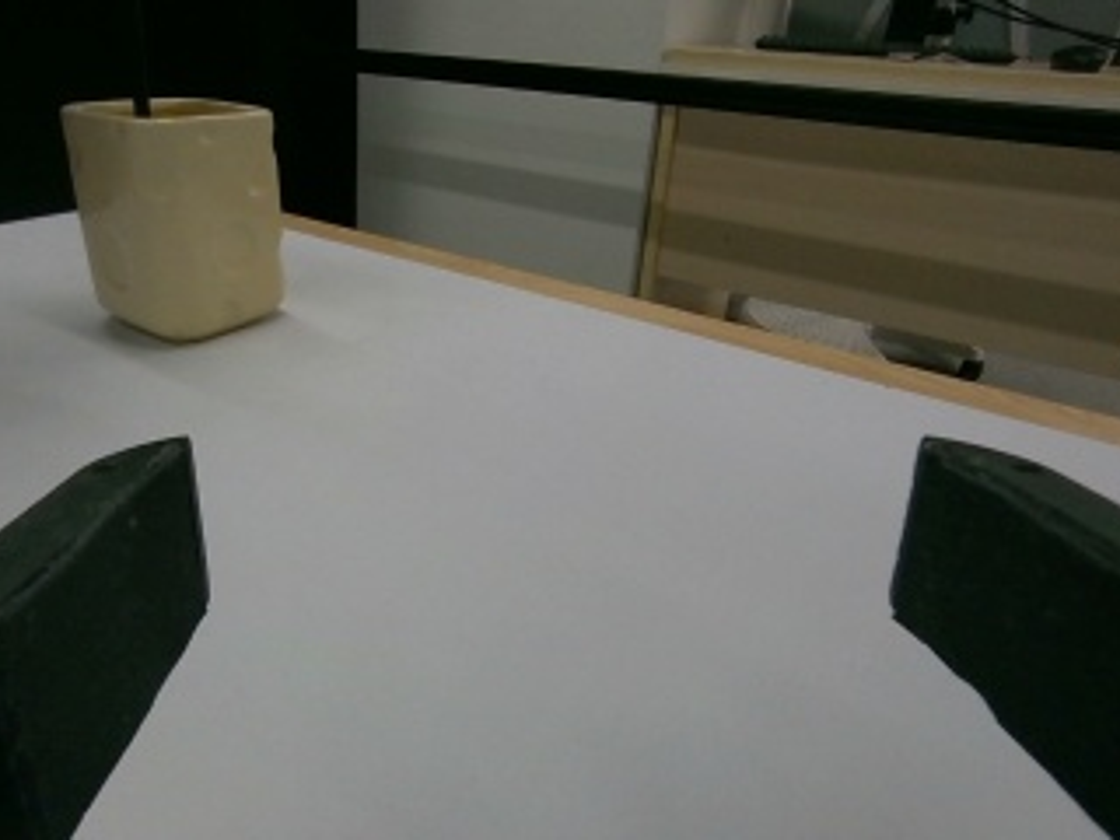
the cup at pixel x=176, y=166 width: 97 mm.
the cup at pixel x=176, y=166 observed depth: 349 mm.
